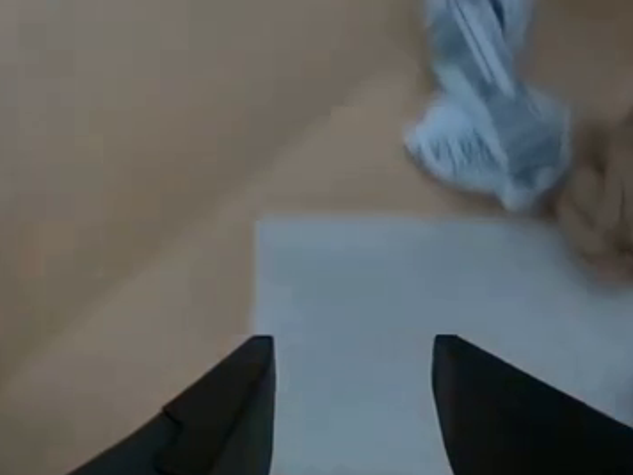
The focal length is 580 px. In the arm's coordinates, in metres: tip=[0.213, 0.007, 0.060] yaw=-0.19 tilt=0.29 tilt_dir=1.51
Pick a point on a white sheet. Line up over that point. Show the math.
White sheet: at (370, 283)
Going straight down, the gripper lands at: (348, 309)
Offset right in the picture ≈ 0.007 m
Offset up in the picture ≈ 0.007 m
Picture right, in the arm's axes = (cos(yaw), sin(yaw)) = (cos(-0.19), sin(-0.19)) = (0.982, -0.189)
Picture up, in the arm's axes = (-sin(yaw), cos(yaw)) = (0.189, 0.982)
Move = offset right × picture right + offset up × picture up = 0.007 × (0.982, -0.189) + 0.007 × (0.189, 0.982) = (0.008, 0.006) m
New position = tip + move = (0.213, 0.007) + (0.008, 0.006) = (0.221, 0.013) m
Length of the move = √(0.008² + 0.006²) = 0.010 m
Lined up before moving (within 0.02 m)? 0.010 < 0.02, so yes
